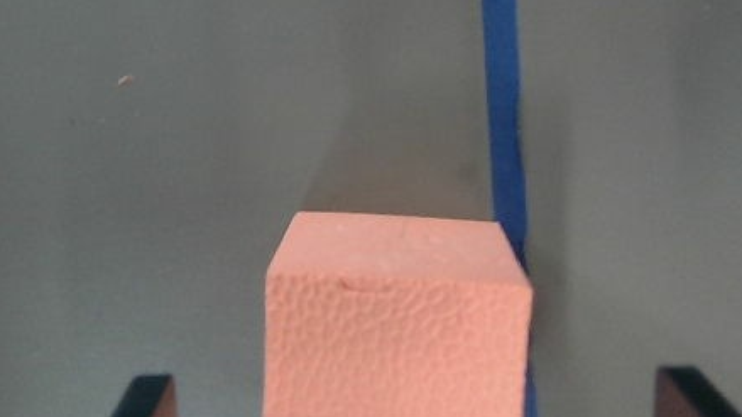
Fingers up or down in cam image for the orange block: up
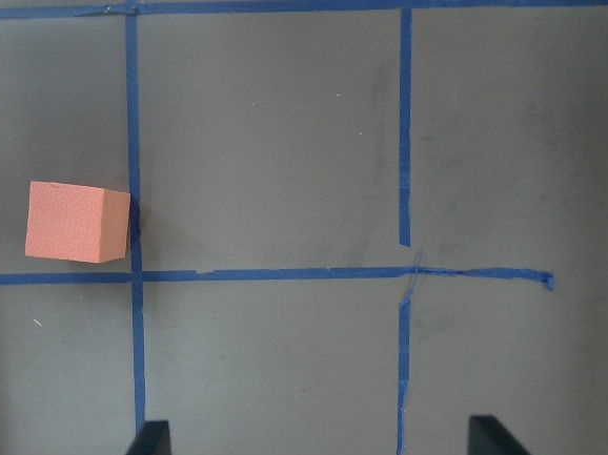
Fingers up or down in cam image for the orange block: up
